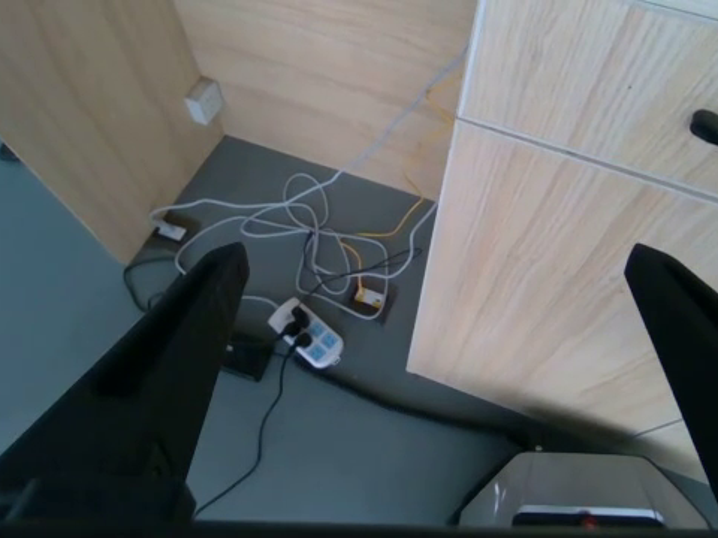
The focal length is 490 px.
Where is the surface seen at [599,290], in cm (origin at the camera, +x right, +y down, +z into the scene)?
(24.8, 2.2, 48.5)

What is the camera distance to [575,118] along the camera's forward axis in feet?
1.094

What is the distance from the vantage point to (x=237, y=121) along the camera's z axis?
3.892 ft

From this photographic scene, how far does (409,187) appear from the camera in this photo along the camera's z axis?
1127 mm

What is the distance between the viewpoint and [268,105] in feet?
3.583

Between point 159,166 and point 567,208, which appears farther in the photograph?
point 159,166

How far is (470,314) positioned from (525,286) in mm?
122

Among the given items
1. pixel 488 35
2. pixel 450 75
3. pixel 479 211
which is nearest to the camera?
pixel 488 35

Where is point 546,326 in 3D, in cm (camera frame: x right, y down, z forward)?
(23.3, 7.1, 59.1)

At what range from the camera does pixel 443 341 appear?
0.749 m

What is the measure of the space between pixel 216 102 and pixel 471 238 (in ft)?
2.733

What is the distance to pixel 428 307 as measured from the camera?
0.674 metres

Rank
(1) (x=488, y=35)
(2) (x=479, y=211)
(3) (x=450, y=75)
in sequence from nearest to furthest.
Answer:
1. (1) (x=488, y=35)
2. (2) (x=479, y=211)
3. (3) (x=450, y=75)

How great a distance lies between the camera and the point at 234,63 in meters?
1.031

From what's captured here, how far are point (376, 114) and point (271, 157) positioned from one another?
0.333 metres

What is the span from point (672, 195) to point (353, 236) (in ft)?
2.594

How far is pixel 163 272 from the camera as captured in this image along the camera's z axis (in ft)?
3.518

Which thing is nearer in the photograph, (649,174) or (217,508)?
(649,174)

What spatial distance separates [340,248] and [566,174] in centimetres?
74.2

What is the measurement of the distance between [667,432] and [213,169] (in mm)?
1065

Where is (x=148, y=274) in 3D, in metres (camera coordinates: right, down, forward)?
(-0.437, 0.011, 1.069)

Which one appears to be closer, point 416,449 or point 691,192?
point 691,192

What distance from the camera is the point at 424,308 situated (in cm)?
68.4
